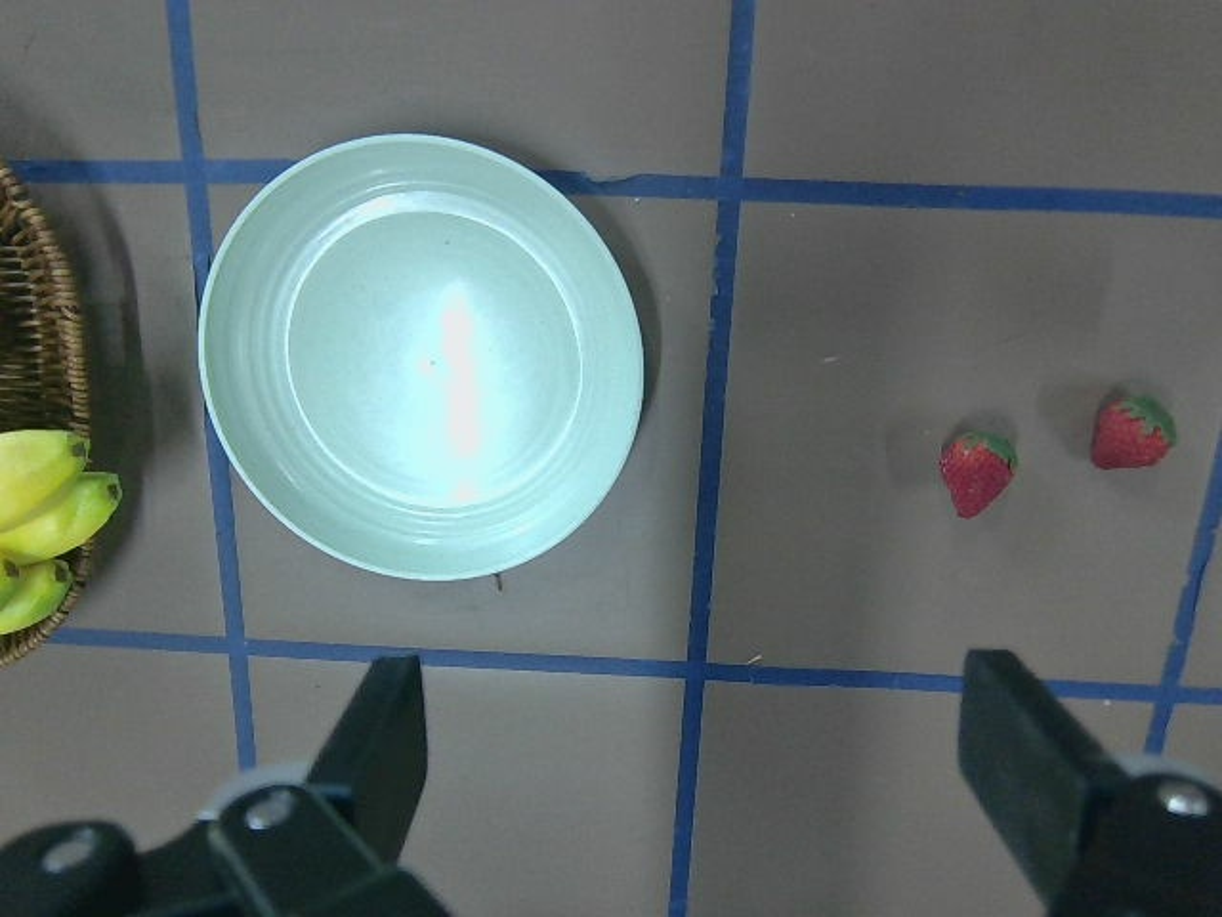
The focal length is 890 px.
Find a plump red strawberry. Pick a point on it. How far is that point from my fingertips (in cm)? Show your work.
Where the fingertips would meet: pixel (690, 672), depth ~ 15.9 cm
Plump red strawberry: pixel (978, 463), depth ~ 39.4 cm
Ahead = object depth - fingertip depth = 39.4 - 15.9 = 23.5 cm
Right of the fingertips ~ 14.4 cm
Down from the fingertips ~ -3.5 cm
Total distance = sqrt(ahead**2 + right**2 + down**2) = sqrt(23.5**2 + 14.4**2 + (-3.5)**2) = 27.8 cm
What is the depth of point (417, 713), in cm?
13.9
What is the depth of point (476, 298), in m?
0.40
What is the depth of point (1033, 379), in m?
0.41
